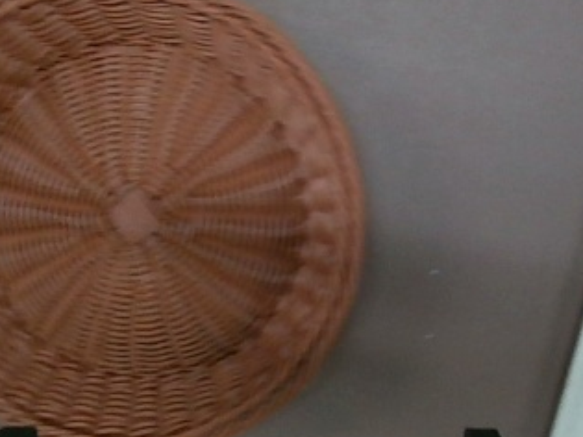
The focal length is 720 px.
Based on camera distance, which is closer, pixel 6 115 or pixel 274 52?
pixel 274 52

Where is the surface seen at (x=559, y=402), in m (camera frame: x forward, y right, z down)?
(0.470, 0.177, 0.122)

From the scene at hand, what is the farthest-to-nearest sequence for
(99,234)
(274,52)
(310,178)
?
(99,234) → (310,178) → (274,52)

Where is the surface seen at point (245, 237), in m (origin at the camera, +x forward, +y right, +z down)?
(0.460, -0.029, 0.012)

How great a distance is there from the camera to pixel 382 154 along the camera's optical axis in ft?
1.503

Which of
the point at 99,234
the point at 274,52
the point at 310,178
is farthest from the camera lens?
the point at 99,234

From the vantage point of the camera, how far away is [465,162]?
45.4 cm

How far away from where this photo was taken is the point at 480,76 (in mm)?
446

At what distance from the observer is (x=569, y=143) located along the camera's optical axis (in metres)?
0.446

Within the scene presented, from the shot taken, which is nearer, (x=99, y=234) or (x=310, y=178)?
(x=310, y=178)

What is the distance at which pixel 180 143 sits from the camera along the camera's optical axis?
0.455 m

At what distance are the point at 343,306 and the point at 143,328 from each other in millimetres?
141

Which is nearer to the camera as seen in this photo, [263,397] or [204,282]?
[263,397]

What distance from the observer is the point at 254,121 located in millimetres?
449

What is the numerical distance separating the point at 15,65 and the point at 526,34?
0.318 meters

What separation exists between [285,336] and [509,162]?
0.179 m

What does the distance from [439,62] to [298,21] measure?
3.63 inches

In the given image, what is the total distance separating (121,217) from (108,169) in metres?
0.032

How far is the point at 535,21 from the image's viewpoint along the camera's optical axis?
43.8 centimetres

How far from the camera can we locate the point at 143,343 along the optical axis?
1.562 ft

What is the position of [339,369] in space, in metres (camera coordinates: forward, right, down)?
(0.482, 0.032, 0.101)

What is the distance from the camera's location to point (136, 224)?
18.24 inches

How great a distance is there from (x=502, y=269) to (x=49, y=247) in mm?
297
